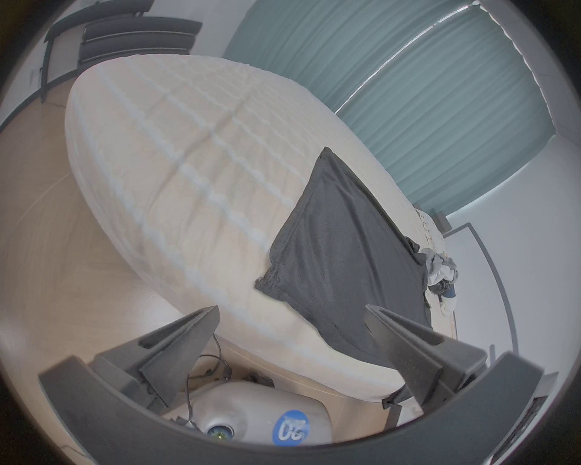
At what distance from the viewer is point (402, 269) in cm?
38.8

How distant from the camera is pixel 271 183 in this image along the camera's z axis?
8.89 inches

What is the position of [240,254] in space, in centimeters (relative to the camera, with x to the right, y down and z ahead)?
(-5.0, 2.2, 15.4)

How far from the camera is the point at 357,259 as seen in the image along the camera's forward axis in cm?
26.2

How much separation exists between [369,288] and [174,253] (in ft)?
0.936

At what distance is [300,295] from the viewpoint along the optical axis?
167 mm

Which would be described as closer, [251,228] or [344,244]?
[251,228]

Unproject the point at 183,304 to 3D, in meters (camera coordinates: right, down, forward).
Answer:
(-0.118, 0.079, 0.144)

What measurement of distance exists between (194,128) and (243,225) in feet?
0.552

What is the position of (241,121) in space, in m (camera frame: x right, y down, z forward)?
(-0.093, -0.212, 0.253)

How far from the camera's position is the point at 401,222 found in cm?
63.3

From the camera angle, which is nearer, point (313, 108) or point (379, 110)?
point (313, 108)

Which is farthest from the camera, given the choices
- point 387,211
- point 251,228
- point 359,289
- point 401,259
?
point 387,211

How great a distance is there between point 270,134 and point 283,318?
324 mm

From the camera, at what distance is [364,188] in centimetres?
43.6

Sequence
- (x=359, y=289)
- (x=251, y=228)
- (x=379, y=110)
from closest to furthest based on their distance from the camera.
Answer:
(x=251, y=228) → (x=359, y=289) → (x=379, y=110)

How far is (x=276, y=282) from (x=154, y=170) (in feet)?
0.592

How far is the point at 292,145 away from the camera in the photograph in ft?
1.056

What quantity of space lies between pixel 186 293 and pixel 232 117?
299mm

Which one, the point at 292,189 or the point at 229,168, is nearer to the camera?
the point at 229,168

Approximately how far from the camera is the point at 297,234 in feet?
0.665

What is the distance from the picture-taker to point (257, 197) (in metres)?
0.197

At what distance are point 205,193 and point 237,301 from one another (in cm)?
11.8
